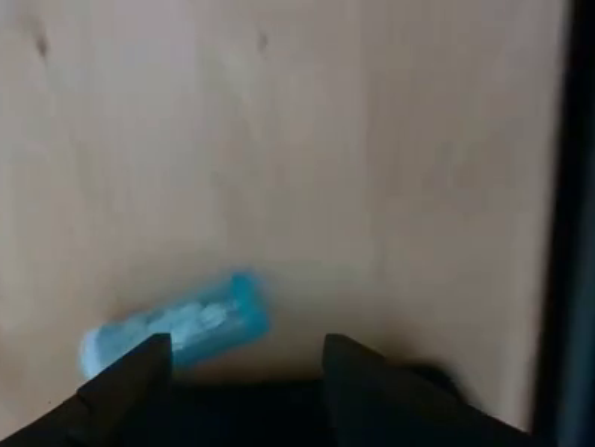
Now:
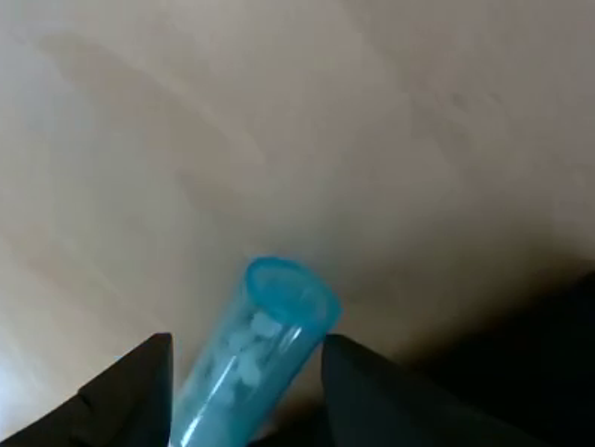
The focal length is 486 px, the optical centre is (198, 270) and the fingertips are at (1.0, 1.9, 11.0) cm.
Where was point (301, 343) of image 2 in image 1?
[240, 329]
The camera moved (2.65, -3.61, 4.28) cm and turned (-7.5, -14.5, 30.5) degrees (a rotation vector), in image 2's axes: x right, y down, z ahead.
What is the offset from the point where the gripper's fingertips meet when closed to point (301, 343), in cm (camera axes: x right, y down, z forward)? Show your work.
Match in image 1: (240, 329)
Lens distortion: small
With the camera's turn undone = (240, 329) rotated by (7.5, 14.5, -30.5) degrees = (372, 205)
Parallax in y = 205 - 343 = -138 px
Pixels from centre = 205 - 270 = -65 px
Depth = (focal length * move down - pixels from centre * move ahead) / parallax = (486 * (-3.61) - (-65) * 4.28) / (-138) = (-1754.46 - (-278.2)) / (-138) = -1476.26 / (-138) = 10.7 cm
Right of the camera = (x - centre x) * depth / focal length = (301 - 198) * 10.7 / 486 = 2.3 cm
Down from the camera = (y - centre y) * depth / focal length = (343 - 270) * 10.7 / 486 = 1.6 cm
From the fingertips = (right, down, depth) - fingertips = (2.3, 1.6, 10.7) - (1.0, 1.9, 11.0) = (1.3, -0.3, -0.3) cm
Between the fingers? yes
